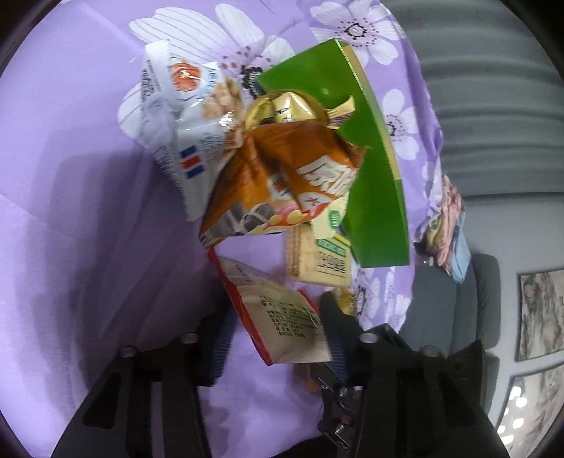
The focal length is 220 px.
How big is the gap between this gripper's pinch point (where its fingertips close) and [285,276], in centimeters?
3.1

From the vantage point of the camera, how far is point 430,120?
0.42m

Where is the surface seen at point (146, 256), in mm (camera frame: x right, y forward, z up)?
(-59, 83, -7)

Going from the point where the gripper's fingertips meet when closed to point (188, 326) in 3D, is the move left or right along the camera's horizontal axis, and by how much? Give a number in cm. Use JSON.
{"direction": "left", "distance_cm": 4.5}

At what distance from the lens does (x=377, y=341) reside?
73 mm

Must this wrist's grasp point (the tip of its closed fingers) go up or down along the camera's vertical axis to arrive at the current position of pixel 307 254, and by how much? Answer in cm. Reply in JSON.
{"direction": "up", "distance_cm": 2.4}

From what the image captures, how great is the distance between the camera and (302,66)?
11.7cm

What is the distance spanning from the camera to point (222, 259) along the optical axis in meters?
0.11

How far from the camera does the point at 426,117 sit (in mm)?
429

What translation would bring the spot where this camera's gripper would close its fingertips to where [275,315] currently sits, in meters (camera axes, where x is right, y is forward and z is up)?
(-0.002, -0.031, -0.001)

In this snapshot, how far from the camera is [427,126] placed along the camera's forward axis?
453mm

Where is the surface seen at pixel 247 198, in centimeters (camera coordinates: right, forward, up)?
(-1.4, 9.4, 1.8)

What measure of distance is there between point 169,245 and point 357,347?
9.4 cm

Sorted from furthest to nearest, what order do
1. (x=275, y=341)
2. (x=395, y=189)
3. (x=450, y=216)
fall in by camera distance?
(x=450, y=216) → (x=395, y=189) → (x=275, y=341)

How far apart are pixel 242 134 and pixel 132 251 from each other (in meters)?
0.07

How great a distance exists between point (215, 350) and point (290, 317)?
0.04 metres

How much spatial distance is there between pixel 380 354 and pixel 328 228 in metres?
0.10

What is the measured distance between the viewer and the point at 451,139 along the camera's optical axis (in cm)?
80.8

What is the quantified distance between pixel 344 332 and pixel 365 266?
0.709ft

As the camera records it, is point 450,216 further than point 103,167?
Yes

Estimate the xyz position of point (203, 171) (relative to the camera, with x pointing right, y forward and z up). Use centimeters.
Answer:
(-2.8, 7.3, 2.5)

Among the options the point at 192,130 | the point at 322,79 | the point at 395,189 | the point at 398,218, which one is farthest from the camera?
the point at 398,218

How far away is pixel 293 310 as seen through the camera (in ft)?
0.37

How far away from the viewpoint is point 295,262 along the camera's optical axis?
15.8cm

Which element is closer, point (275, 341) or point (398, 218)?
point (275, 341)

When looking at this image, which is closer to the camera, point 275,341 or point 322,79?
point 275,341

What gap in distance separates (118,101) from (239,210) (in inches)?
3.41
